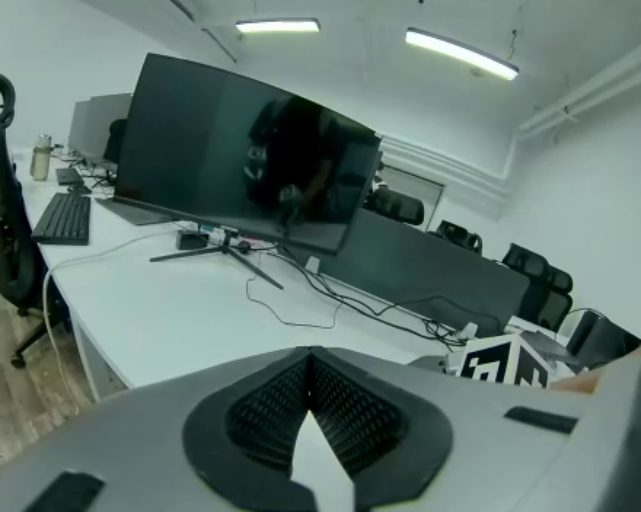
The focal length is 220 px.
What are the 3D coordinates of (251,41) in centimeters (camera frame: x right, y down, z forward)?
(-116.6, -378.2, 274.4)

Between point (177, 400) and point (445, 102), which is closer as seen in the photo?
point (177, 400)

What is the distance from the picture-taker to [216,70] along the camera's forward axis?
36.1 cm

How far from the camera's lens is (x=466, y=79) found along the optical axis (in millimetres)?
2273

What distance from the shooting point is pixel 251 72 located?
3.220 meters

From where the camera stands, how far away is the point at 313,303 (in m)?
0.555

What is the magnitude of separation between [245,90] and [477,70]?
2.825m

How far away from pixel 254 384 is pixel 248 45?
4.937 metres

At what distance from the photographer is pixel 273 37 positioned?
8.383 ft

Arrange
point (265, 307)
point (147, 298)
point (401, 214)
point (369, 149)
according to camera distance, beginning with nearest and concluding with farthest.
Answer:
1. point (147, 298)
2. point (265, 307)
3. point (369, 149)
4. point (401, 214)

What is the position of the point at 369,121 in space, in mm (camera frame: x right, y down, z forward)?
(761, -2009, 2936)

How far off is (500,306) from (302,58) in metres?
4.268

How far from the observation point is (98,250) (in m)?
0.370

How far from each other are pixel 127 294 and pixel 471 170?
140.50 inches

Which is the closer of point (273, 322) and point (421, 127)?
point (273, 322)

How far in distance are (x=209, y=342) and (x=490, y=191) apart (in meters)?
3.910

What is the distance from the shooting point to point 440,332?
2.046 ft

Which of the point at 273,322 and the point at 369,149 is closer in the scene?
the point at 273,322

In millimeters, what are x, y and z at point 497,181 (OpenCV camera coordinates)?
(2485, -992, 2538)

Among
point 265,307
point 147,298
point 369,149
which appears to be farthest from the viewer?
point 369,149

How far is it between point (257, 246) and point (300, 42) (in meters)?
3.777

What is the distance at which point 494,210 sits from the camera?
2916 mm

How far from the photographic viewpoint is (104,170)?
0.877 m
